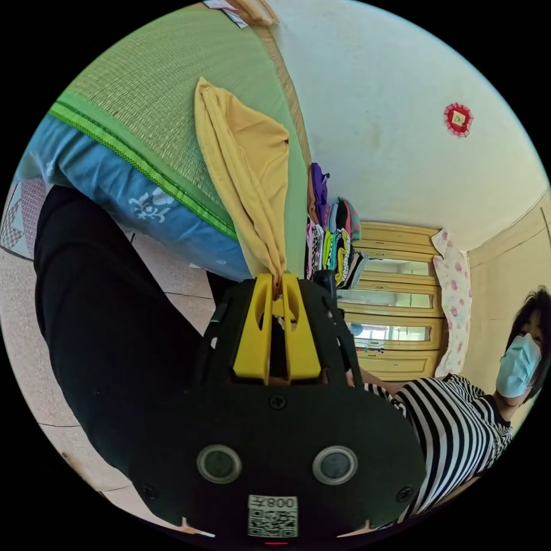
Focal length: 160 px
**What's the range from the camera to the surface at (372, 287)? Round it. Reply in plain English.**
I'd say 2.1 metres.

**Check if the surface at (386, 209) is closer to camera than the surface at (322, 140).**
No

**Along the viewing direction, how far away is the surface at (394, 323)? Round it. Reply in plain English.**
Close to 2.0 metres.

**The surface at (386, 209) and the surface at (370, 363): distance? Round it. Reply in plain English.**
It comes to 2.2 metres.

